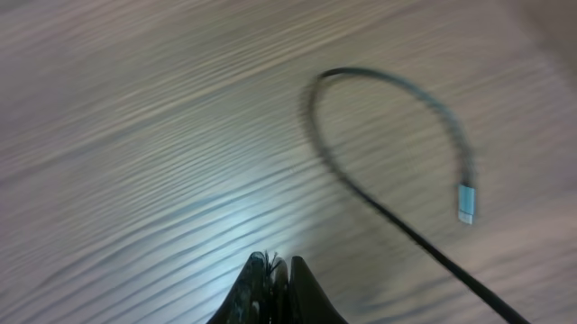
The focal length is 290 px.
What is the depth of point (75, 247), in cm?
22.7
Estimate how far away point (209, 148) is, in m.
0.248
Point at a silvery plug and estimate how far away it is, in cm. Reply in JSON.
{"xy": [465, 202], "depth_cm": 23.6}
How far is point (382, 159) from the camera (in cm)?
24.5
